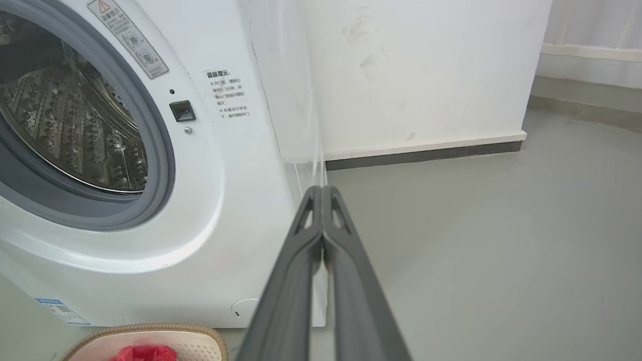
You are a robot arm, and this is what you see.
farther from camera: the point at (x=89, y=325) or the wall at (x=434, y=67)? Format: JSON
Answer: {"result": "wall at (x=434, y=67)"}
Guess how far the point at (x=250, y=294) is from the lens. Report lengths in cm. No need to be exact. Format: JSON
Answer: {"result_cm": 47}
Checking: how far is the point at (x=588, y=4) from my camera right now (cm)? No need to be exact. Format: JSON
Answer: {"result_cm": 105}
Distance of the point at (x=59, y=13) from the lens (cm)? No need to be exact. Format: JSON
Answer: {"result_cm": 24}
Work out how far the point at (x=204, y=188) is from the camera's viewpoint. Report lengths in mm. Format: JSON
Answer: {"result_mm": 358}
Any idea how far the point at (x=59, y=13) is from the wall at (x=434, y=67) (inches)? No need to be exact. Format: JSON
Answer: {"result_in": 33}
